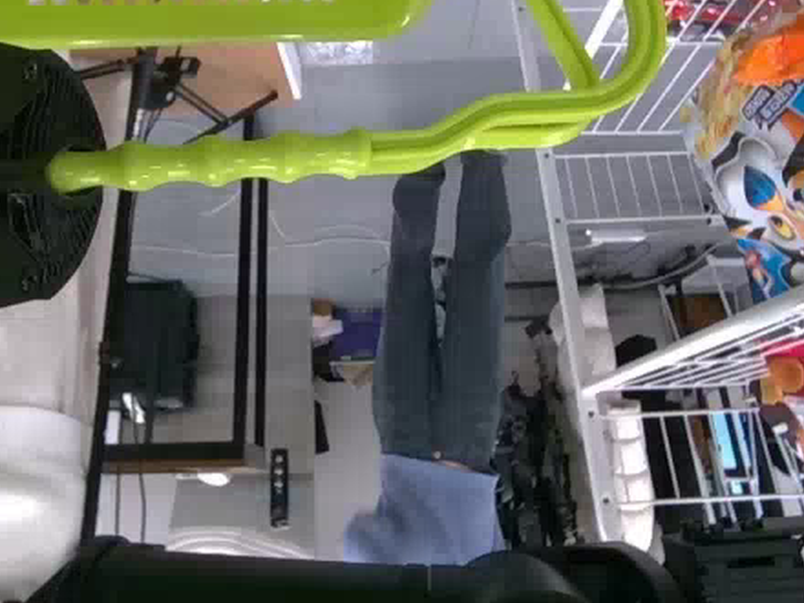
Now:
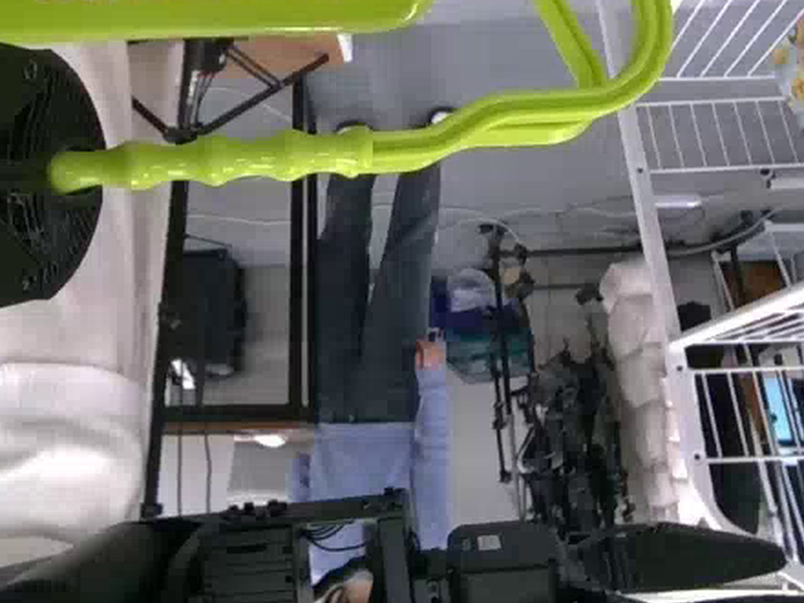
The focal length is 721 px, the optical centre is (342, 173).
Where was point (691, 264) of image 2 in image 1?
[639, 296]
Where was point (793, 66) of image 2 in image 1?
[696, 125]
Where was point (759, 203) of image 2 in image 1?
[700, 239]
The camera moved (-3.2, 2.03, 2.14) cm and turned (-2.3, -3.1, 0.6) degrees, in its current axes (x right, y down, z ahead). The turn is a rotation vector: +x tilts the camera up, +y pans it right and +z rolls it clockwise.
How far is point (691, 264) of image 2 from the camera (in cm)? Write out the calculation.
In image 1: (639, 296)
Lens distortion: small
Without the rotation = (639, 296) rotated by (2.3, 3.1, -0.6) degrees = (685, 266)
Parallax in x = 685 − 691 = -6 px, too small to triangulate
Depth ≈ 353.0 cm
